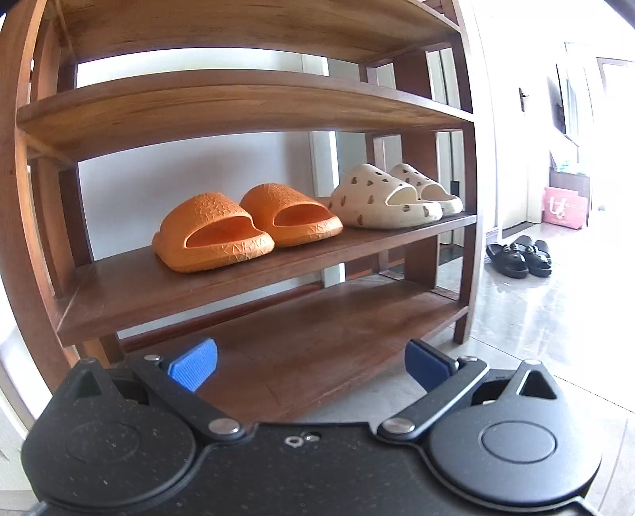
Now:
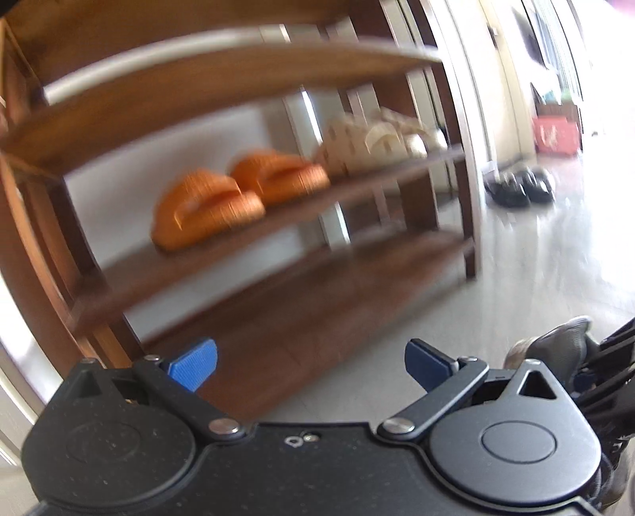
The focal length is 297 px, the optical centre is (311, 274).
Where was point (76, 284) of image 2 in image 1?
[69, 277]
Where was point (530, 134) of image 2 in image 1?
[539, 203]
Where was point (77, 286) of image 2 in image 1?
[70, 280]
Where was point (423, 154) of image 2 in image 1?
[438, 219]
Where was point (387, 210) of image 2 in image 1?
[388, 259]
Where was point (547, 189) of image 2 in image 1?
[546, 261]
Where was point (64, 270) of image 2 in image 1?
[60, 261]
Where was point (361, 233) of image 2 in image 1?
[357, 277]
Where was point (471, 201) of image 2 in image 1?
[473, 268]
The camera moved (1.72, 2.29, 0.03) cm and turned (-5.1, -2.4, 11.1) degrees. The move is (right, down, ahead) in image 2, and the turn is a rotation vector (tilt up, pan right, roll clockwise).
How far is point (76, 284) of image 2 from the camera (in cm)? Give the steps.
Match in image 1: (69, 277)
Lens distortion: too large to triangulate
Depth by eye ≈ 29.1 cm
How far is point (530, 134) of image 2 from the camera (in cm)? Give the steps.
Match in image 1: (539, 203)
Lens distortion: too large to triangulate
Depth by eye ≈ 144.7 cm
